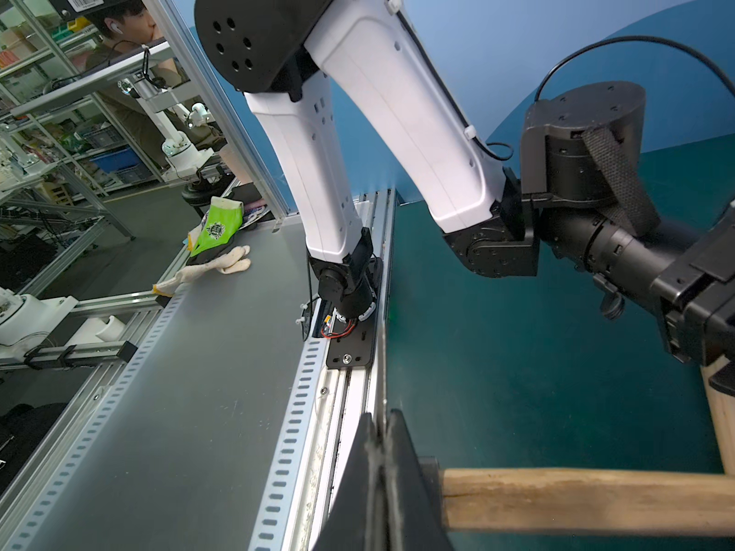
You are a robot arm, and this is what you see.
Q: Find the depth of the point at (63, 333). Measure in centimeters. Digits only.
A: 81.2
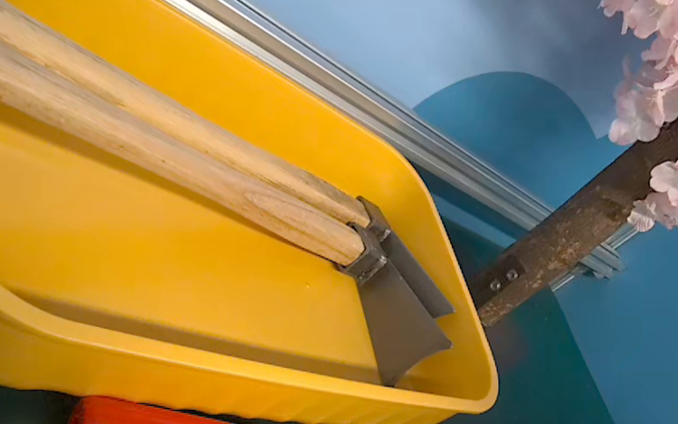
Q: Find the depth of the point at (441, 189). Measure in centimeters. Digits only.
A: 62.9
